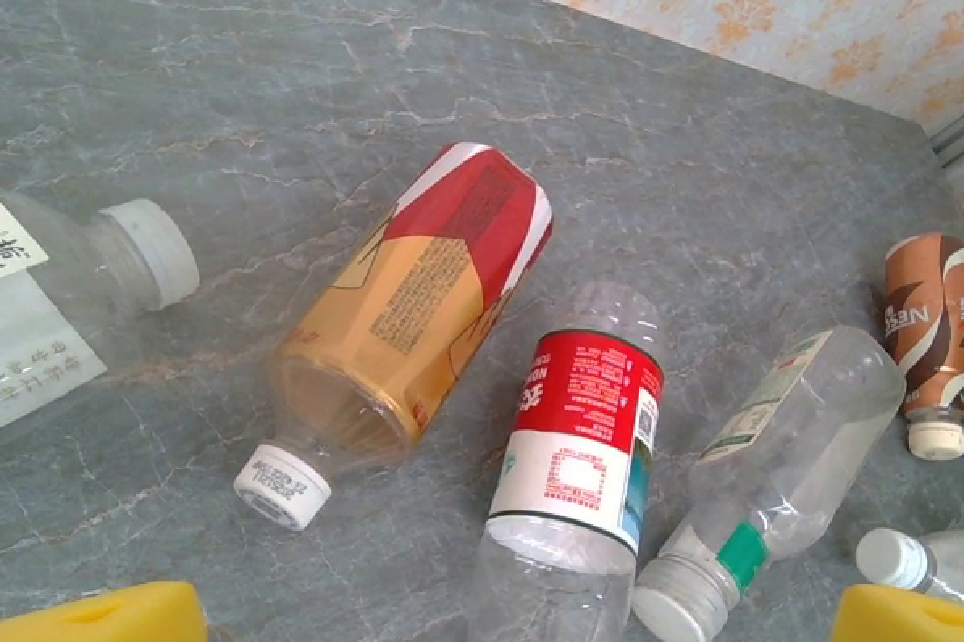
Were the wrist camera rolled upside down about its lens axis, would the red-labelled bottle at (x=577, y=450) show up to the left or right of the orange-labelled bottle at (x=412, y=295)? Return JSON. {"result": "left"}
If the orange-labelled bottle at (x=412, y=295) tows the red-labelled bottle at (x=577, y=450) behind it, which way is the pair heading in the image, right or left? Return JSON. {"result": "left"}
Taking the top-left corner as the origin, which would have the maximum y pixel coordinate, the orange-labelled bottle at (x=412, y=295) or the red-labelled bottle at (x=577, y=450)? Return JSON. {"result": "the red-labelled bottle"}
